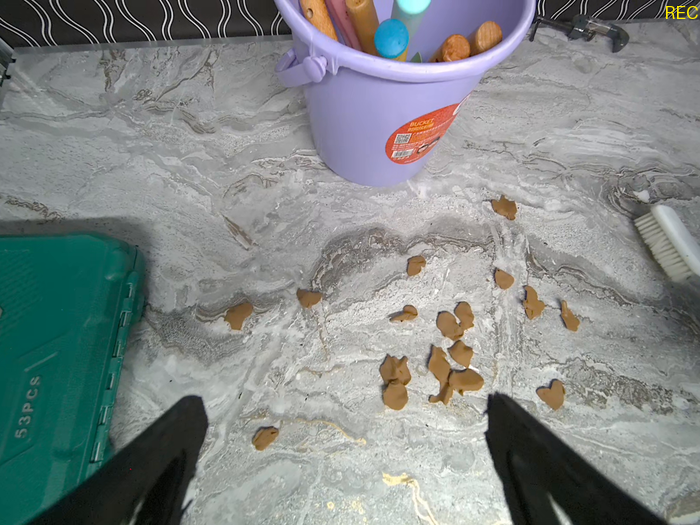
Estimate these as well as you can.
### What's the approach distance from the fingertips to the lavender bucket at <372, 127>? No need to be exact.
21 cm

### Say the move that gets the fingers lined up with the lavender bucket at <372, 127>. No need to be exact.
2 cm to the right, 6 cm up

